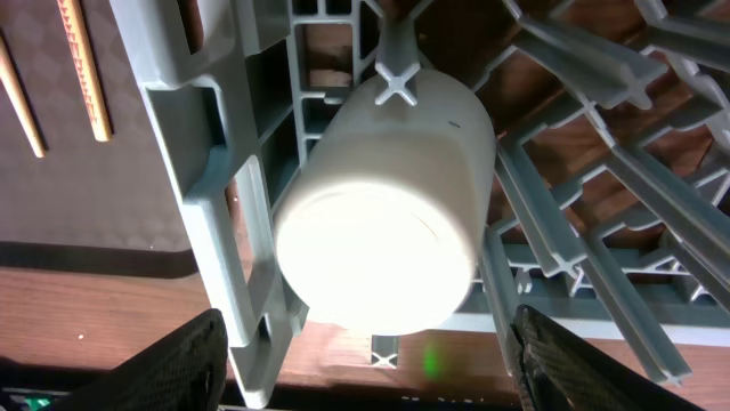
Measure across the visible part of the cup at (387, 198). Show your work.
True span ≈ 5.9 cm
Edges: (292, 183), (486, 215)
Span in the image = √((486 − 292)² + (215 − 183)²) = 197 px
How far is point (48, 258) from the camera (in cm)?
25.6
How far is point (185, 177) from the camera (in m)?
0.099
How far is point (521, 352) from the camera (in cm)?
8.8
